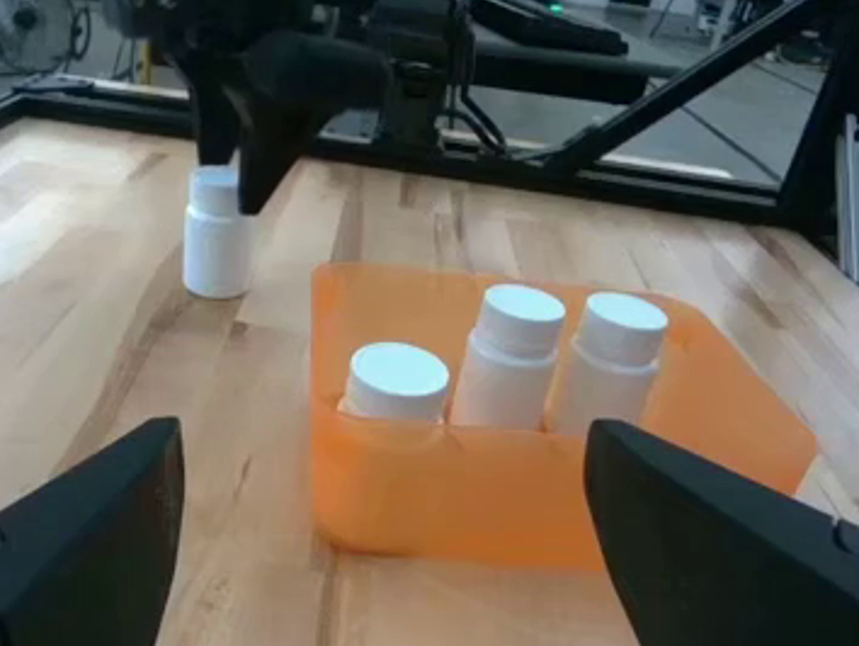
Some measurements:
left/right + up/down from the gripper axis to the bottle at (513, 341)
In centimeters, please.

right 7.3 / down 6.9

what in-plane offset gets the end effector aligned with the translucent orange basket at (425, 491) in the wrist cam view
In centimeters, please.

right 2.9 / down 10.2

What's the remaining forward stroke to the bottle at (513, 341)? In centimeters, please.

21.5

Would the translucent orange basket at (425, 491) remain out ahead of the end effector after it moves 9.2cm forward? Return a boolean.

True

